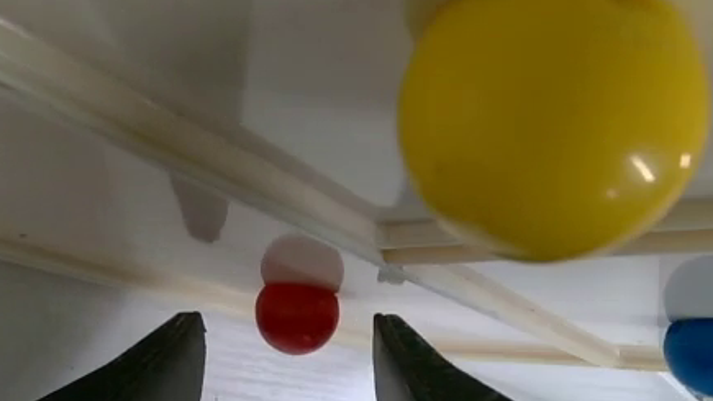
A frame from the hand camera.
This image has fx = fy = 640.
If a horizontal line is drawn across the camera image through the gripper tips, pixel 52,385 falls below it.
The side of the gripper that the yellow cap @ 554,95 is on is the right.
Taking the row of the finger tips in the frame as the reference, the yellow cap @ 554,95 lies above it.
